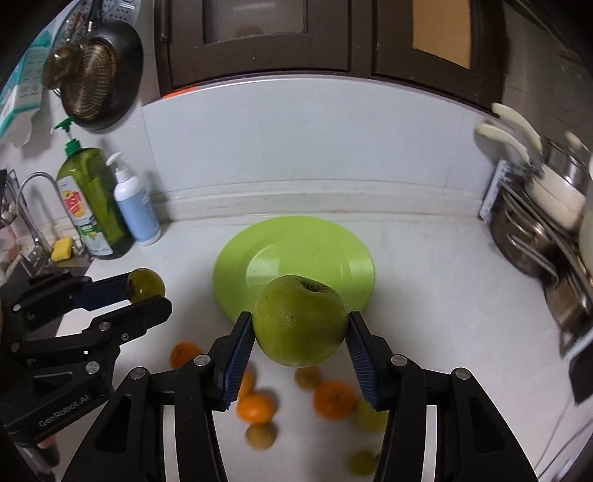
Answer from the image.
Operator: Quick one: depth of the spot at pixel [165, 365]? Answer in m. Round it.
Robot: 0.22
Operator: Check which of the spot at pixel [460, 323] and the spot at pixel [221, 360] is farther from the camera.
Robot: spot at pixel [460, 323]
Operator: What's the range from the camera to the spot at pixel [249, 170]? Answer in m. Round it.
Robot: 0.38
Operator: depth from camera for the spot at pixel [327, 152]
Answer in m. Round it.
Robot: 0.36
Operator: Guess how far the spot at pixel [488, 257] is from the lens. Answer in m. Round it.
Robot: 0.34
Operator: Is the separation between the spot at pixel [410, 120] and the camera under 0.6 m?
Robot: Yes.
